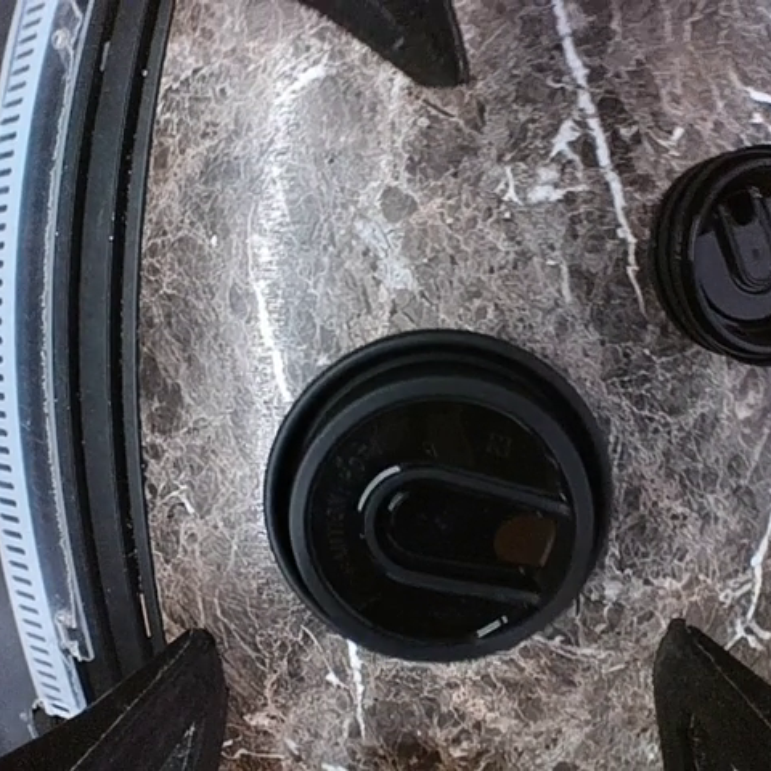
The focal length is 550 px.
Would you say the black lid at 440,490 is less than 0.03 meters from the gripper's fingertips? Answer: No
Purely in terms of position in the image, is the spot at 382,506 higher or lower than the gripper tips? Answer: Higher
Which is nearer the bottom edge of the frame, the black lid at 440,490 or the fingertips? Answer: The fingertips
